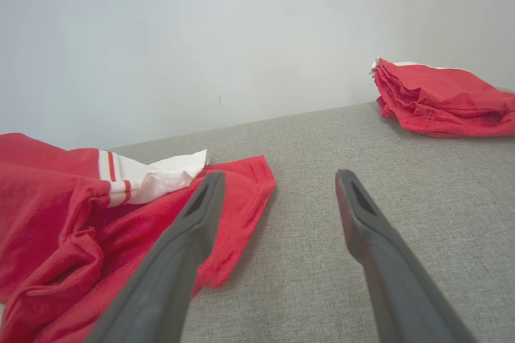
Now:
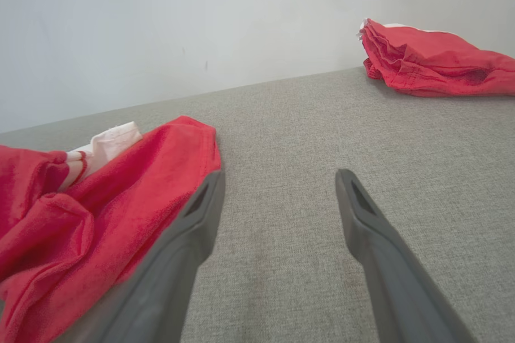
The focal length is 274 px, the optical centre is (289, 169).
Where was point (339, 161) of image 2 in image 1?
hidden
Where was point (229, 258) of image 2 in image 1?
[250, 316]
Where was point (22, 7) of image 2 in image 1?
[48, 46]
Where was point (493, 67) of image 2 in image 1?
[509, 110]
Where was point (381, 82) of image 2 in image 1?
[395, 122]
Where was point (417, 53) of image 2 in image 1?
[431, 96]
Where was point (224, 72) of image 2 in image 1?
[238, 105]
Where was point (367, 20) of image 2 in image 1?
[379, 59]
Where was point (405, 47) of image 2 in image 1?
[419, 90]
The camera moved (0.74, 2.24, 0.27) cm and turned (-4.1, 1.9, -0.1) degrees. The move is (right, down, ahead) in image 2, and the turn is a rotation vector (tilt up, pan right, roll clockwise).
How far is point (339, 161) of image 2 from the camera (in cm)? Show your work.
Match in image 1: hidden, so can't triangulate
Estimated depth ≈ 21.9 cm
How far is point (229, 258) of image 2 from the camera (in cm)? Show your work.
Match in image 1: (250, 316)
Lens distortion: small
Corrected for the turn = (250, 316) rotated by (4.1, -1.9, 0.1) degrees = (242, 292)
Disparity in y = 292 - 258 = 34 px
Pixels from centre = 292 - 169 = 123 px
Depth = (focal length · move down - pixels from centre · move ahead) / disparity = (274 · 2.24 - 123 · 0.27) / 34 = (613.76 - 33.21) / 34 = 580.55 / 34 = 17.1 cm
